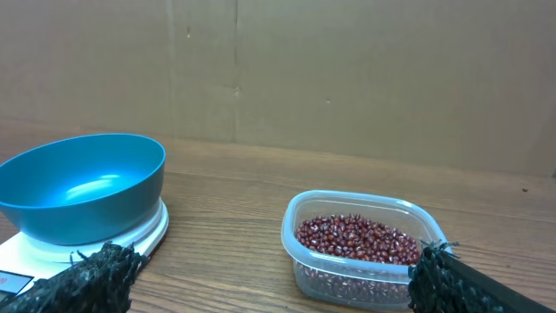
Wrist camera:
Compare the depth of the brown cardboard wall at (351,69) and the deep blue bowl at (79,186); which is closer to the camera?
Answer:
The deep blue bowl.
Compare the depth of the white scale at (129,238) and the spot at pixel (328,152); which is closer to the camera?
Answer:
The white scale at (129,238).
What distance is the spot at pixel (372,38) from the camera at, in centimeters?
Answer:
About 53.1 cm.
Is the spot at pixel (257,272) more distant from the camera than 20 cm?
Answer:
Yes.
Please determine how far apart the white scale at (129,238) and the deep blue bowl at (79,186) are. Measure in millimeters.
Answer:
About 130 mm.
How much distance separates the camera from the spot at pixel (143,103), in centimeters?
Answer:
About 65.0 cm.
